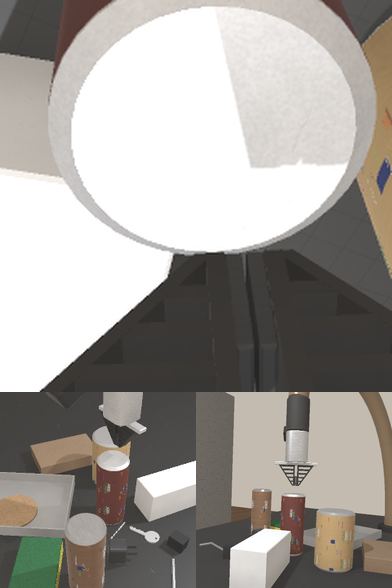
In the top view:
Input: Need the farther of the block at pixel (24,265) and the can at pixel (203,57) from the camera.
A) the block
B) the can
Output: A) the block
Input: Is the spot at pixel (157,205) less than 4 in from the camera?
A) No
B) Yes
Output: A) No
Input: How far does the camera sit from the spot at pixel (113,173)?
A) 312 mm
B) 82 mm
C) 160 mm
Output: C) 160 mm
